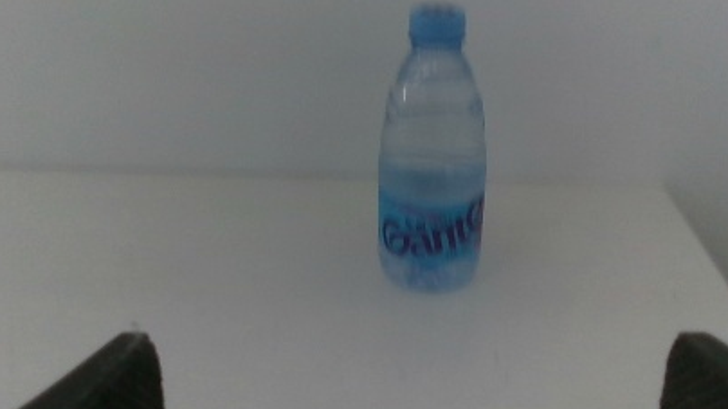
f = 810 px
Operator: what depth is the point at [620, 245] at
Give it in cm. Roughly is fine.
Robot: 57 centimeters from the camera.
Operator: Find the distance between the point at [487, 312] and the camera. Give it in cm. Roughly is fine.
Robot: The depth is 49 centimeters.
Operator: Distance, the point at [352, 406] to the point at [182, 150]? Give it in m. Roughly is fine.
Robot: 0.32 meters or so.
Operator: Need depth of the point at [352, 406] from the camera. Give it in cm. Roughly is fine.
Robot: I'd estimate 41 centimeters.
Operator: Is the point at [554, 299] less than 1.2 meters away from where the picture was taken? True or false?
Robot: true
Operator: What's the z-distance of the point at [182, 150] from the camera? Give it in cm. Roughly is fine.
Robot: 65 centimeters.
